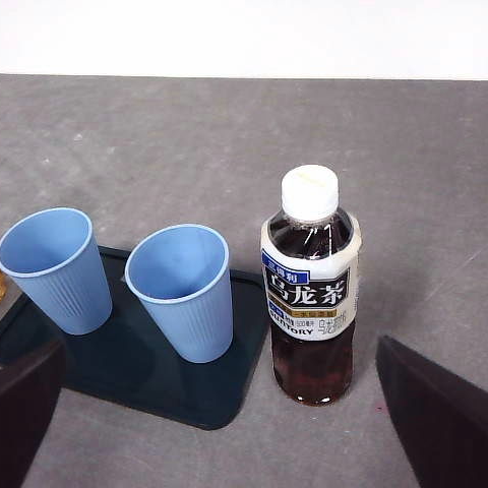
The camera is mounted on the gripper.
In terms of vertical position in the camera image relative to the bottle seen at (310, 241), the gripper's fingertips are further down.
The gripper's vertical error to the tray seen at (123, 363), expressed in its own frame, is 18.5 centimeters down.
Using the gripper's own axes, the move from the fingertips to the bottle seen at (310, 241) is 5.0 centimeters right, 2.1 centimeters down and 13.8 centimeters forward.
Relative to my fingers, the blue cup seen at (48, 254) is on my left.
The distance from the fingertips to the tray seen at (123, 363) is 32.4 centimeters.
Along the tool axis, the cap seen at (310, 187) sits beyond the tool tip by 14.0 centimeters.
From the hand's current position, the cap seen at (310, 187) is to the right.
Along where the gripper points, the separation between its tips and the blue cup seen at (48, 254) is 30.1 centimeters.
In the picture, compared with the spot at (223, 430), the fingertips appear higher.
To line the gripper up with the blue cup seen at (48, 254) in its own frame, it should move 16.5 centimeters left and 9.8 centimeters down.
